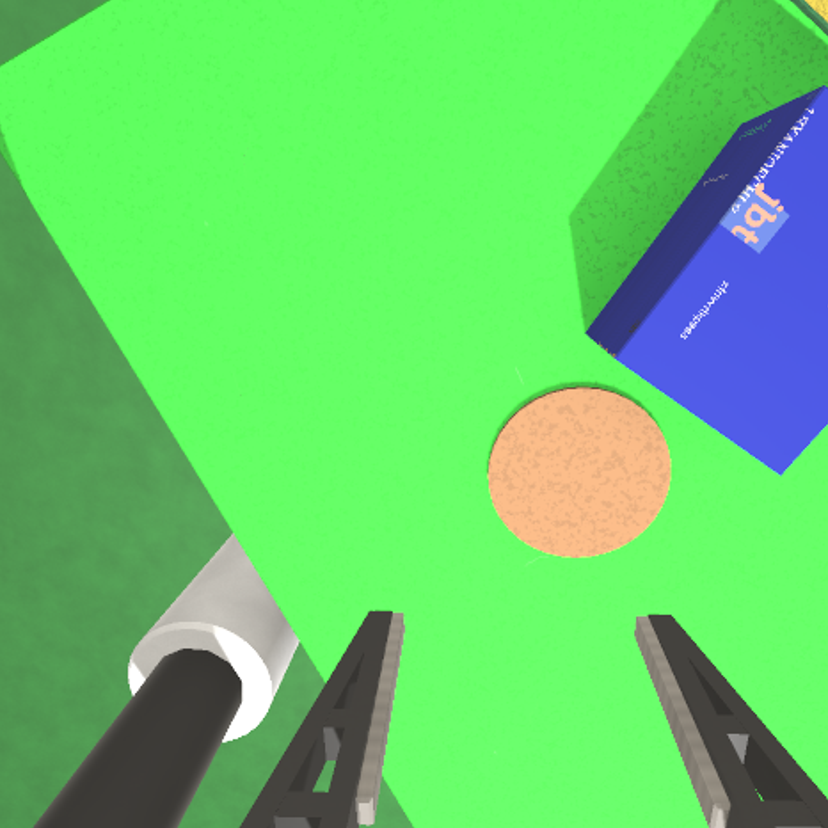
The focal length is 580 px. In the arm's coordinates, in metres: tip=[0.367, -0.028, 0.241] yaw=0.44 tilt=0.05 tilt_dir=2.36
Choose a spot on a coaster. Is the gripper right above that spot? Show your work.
Coaster: pixel (580, 471)
Going straight down, the gripper lands at: (494, 381)
Gap right in the image ~ 0.049 m
Gap up in the image ~ -0.051 m
Image right, in the arm's axes = (cos(yaw), sin(yaw)) = (cos(0.44), sin(0.44)) = (0.905, 0.426)
Image up, in the arm's axes = (-sin(yaw), cos(yaw)) = (-0.426, 0.905)
Move = gap right * image right + gap up * image up = 0.049 * (0.905, 0.426) + (-0.051) * (-0.426, 0.905) = (0.066, -0.025) m
Target = tip + move = (0.367, -0.028) + (0.066, -0.025) = (0.433, -0.053) m
Distance to move = sqrt(0.066**2 + (-0.025)**2) = 0.071 m
Lined up (within 0.02 m)? 0.071 >= 0.02, so no
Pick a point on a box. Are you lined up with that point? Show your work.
Box: pixel (791, 276)
Going straight down, the gripper lands at: (494, 381)
Gap right in the image ~ 0.114 m
Gap up in the image ~ 0.061 m
Image right, in the arm's axes = (cos(yaw), sin(yaw)) = (cos(0.44), sin(0.44)) = (0.905, 0.426)
Image up, in the arm's axes = (-sin(yaw), cos(yaw)) = (-0.426, 0.905)
Move = gap right * image right + gap up * image up = 0.114 * (0.905, 0.426) + 0.061 * (-0.426, 0.905) = (0.077, 0.104) m
Target = tip + move = (0.367, -0.028) + (0.077, 0.104) = (0.444, 0.076) m
Distance to move = sqrt(0.077**2 + 0.104**2) = 0.129 m
Lined up (within 0.02 m)? 0.129 >= 0.02, so no
